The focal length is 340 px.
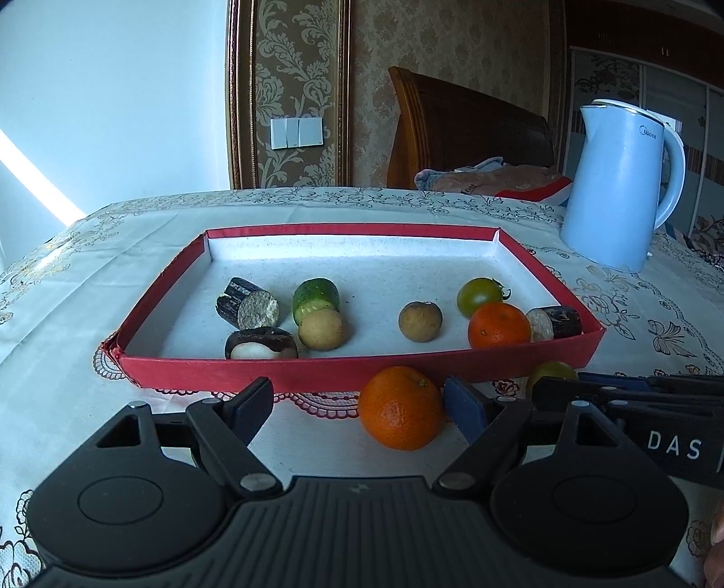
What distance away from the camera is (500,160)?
1.51 metres

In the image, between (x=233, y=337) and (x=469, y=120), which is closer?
(x=233, y=337)

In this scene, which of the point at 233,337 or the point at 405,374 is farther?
the point at 233,337

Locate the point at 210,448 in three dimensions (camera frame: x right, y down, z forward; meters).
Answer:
(-0.035, 0.035, 0.069)

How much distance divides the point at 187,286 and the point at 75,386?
0.439 ft

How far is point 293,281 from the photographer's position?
0.977 ft

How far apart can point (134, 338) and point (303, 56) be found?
3.087ft

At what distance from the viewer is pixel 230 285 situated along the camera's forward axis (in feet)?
0.76

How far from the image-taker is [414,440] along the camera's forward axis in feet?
0.47

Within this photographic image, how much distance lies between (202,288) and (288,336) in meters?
0.14

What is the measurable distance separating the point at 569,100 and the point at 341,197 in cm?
334.3

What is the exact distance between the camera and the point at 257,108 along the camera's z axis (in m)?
0.78

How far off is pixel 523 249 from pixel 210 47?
34.61 inches

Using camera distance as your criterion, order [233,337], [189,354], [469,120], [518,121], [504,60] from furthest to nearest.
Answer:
[518,121]
[504,60]
[469,120]
[189,354]
[233,337]

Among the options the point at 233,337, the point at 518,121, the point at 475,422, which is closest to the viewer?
the point at 475,422

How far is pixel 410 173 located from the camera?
3.851 ft

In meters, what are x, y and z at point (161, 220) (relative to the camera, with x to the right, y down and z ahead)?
(-0.311, -0.127, 0.464)

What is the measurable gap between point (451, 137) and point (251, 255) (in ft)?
4.00

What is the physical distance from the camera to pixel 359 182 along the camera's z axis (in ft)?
3.90

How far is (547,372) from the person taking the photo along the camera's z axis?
166 millimetres

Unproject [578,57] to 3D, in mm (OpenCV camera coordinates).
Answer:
(2269, -2508, 2220)

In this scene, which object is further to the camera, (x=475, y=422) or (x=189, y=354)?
(x=189, y=354)

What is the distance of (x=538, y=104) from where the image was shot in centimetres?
200.7
